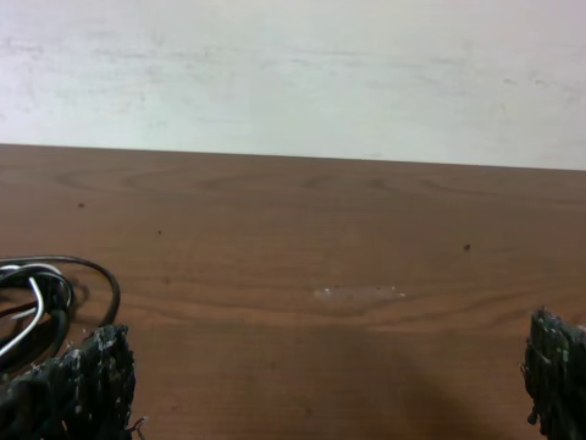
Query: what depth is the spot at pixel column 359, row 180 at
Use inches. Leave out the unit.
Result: 21.2
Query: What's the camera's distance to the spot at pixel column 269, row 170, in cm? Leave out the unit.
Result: 56.2
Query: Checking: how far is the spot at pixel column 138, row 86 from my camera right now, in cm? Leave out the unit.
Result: 56.6
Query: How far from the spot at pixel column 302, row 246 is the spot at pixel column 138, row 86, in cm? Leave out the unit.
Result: 34.8
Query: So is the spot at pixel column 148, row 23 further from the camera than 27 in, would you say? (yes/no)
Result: No
